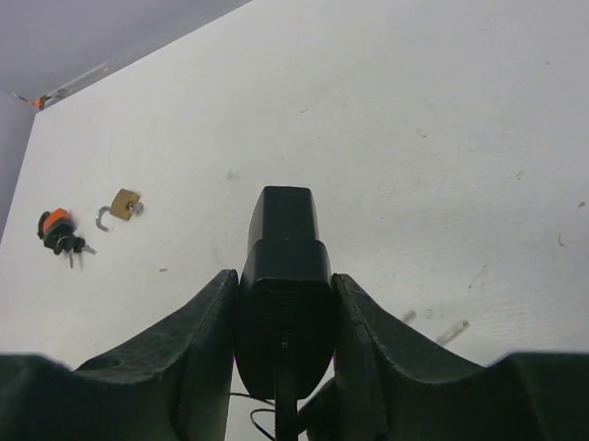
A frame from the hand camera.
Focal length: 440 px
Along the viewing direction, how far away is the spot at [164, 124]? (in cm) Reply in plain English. Measured from the camera, the spot at [164, 124] is 58.6 cm away.
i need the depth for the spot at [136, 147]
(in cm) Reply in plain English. Measured from the camera, the spot at [136, 147] is 59.9 cm away.
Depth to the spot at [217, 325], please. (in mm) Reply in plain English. Along the camera's viewing axis, the spot at [217, 325] is 104 mm out.
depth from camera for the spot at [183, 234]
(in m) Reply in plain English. The range from the camera to the spot at [183, 234] is 0.491 m.
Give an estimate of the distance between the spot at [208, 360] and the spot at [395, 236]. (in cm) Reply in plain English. The Euclidean distance from the spot at [208, 360] to the spot at [395, 236] measures 28.6 cm.
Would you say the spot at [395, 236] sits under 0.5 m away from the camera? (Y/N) Y.
